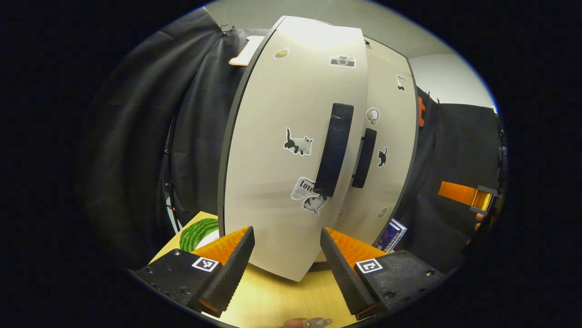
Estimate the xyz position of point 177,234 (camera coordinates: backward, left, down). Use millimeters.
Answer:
(-384, 453, 310)

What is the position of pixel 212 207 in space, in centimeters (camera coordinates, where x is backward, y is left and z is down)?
(-70.5, 43.9, 26.2)

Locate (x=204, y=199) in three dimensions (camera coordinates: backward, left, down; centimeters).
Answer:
(-68.0, 47.4, 20.4)

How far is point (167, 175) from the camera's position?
535 millimetres

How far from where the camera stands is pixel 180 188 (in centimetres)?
58.7

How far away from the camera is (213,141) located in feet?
2.06

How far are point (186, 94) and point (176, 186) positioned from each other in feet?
1.72

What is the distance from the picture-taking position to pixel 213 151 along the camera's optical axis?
0.64 metres

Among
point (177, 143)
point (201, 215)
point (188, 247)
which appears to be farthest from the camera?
point (201, 215)

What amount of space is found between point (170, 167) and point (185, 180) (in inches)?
4.47

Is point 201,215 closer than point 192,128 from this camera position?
No

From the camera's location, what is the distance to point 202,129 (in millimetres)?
594

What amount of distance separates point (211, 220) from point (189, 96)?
658 mm

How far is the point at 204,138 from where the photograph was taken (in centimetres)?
60.9

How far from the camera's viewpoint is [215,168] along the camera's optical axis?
2.162 ft

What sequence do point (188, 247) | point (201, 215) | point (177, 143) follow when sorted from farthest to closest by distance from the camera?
point (201, 215), point (177, 143), point (188, 247)

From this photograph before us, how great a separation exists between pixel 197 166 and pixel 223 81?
0.51m

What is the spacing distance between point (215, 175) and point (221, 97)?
0.45 meters

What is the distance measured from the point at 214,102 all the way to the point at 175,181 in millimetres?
489

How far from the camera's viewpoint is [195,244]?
1.121 ft

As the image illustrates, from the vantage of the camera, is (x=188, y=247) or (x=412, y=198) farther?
(x=412, y=198)

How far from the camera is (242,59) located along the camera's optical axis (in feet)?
1.71
